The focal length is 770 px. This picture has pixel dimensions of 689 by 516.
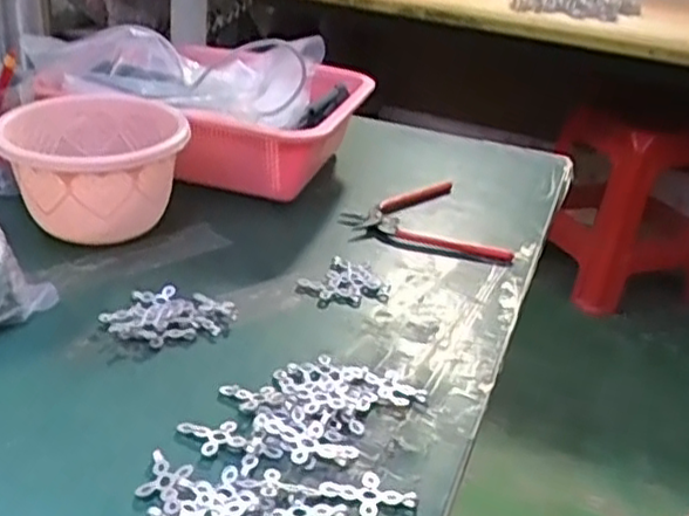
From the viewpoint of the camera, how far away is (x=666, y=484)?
1512 millimetres

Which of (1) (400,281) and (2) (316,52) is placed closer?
(1) (400,281)

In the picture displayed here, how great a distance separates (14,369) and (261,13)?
1.472 meters

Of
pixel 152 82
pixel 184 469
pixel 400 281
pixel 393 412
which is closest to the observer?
pixel 184 469

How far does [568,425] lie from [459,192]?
3.525ft

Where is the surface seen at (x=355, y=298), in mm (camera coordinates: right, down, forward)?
(8, 30, 565)

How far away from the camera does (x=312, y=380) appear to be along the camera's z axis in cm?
46.6

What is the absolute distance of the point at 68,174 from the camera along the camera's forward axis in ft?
1.781

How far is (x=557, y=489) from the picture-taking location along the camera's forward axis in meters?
1.504

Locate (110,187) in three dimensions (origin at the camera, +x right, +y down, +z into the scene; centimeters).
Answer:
(-17.2, -5.2, 55.7)

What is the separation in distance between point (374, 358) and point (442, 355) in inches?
1.79

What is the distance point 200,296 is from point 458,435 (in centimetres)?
20.7

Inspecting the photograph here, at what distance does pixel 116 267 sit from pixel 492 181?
1.268 ft

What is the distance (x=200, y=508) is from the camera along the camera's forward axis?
0.371 m

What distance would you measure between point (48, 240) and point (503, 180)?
1.434ft

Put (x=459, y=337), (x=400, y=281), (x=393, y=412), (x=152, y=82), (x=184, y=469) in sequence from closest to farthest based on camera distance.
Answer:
(x=184, y=469)
(x=393, y=412)
(x=459, y=337)
(x=400, y=281)
(x=152, y=82)

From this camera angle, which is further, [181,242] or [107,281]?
[181,242]

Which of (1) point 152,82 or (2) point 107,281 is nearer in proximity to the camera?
(2) point 107,281

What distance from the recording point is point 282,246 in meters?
0.630

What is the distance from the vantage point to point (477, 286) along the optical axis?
1.983 feet

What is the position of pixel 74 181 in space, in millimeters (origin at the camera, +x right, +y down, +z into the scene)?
(-196, -55, 547)

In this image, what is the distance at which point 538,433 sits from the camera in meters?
1.604

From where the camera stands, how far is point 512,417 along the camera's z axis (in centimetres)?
160.8
